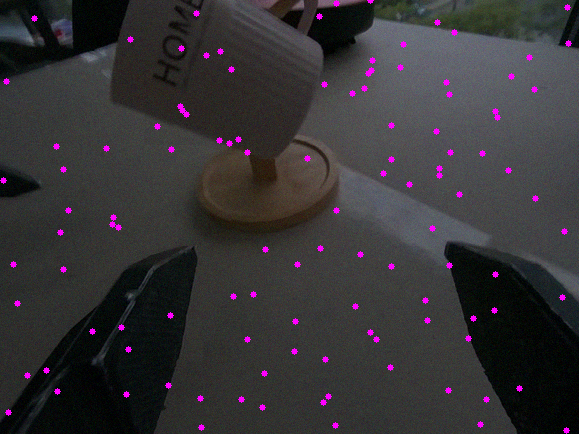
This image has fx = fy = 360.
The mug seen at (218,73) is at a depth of 18 centimetres.
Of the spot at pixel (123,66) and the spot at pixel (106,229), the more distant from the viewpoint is the spot at pixel (106,229).
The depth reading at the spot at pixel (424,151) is 31 centimetres.
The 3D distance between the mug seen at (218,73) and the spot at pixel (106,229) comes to 17 centimetres.
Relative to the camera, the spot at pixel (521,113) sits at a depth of 34 centimetres.
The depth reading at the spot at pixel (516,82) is 38 centimetres.
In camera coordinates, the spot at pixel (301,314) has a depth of 20 centimetres.
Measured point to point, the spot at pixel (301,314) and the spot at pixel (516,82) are 37 centimetres apart.
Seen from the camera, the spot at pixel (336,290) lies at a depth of 21 centimetres.
